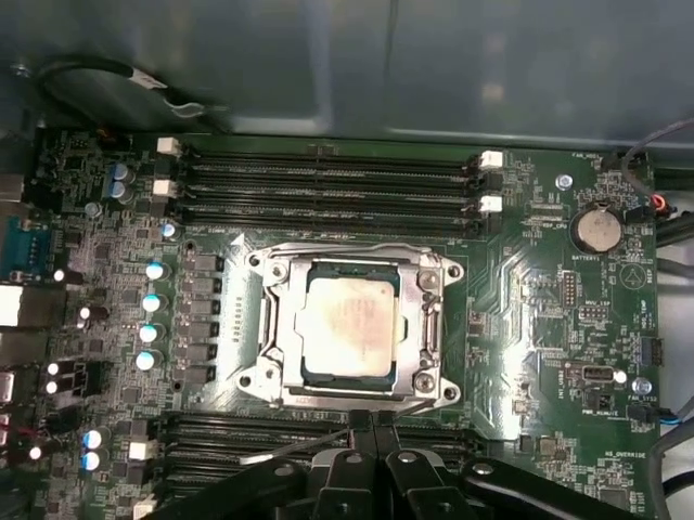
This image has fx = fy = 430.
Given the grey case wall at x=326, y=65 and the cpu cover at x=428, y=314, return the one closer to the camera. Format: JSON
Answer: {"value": "grey case wall"}
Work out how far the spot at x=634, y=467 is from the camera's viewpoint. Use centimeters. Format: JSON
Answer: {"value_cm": 19.1}
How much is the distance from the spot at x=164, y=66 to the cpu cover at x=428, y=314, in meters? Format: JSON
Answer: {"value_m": 0.150}
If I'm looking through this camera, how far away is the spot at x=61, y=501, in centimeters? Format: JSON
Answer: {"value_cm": 19.4}
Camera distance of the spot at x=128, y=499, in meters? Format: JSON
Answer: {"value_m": 0.193}
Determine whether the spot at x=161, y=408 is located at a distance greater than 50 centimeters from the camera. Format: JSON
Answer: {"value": false}
